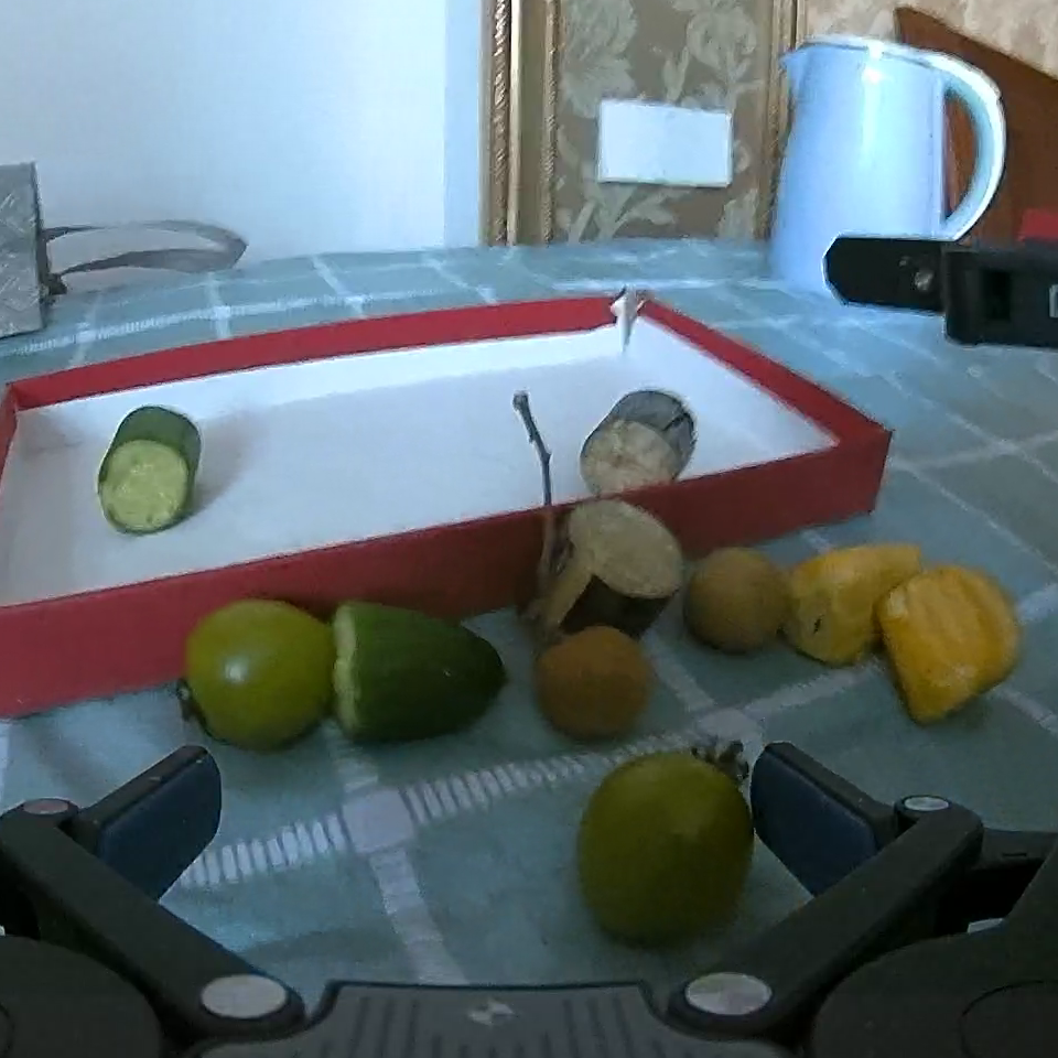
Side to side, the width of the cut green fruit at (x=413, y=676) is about 1.1 inches.
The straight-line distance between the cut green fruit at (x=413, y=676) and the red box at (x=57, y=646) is 3.5 inches.
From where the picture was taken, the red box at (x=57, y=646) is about 7.2 inches away.
